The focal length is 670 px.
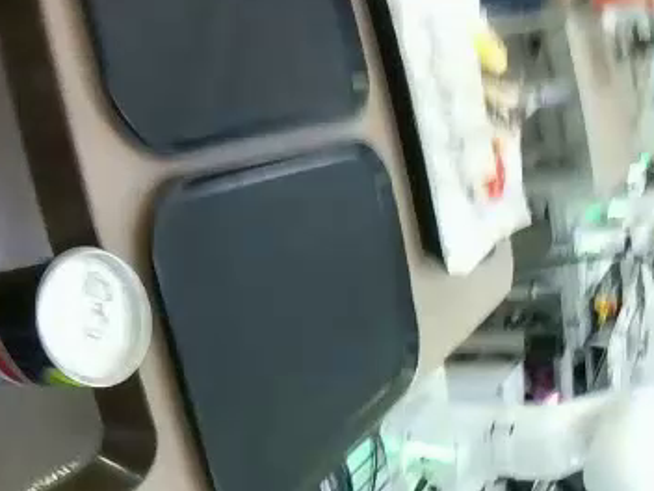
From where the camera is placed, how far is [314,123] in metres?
0.602

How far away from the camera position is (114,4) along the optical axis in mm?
413

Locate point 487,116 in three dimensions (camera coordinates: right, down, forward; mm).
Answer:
(210, -170, 855)

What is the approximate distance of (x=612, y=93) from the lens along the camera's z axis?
8.465 ft

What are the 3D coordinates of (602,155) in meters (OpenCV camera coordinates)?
(1.032, -0.354, 2.377)

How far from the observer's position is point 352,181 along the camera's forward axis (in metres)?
0.644

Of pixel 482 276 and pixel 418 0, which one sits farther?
pixel 482 276

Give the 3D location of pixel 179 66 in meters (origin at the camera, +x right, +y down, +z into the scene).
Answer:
(-0.102, -0.129, 0.461)

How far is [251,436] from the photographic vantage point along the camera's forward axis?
48.3cm

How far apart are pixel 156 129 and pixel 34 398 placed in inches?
7.73

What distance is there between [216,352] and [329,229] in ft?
0.602

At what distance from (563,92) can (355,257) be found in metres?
1.939

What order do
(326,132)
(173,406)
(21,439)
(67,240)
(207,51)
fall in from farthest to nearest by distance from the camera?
(326,132)
(207,51)
(173,406)
(67,240)
(21,439)

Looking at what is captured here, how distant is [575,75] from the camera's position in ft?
7.280

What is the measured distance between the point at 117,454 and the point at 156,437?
0.026 metres

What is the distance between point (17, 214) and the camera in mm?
340

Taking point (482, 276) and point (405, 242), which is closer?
point (405, 242)

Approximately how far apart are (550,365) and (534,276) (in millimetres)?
403

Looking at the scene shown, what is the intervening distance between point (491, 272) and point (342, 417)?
0.449m

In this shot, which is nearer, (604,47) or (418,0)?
(418,0)

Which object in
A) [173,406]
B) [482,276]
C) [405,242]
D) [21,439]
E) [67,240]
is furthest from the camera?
[482,276]

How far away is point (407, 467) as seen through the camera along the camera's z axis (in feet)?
3.278

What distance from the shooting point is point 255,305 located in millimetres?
502
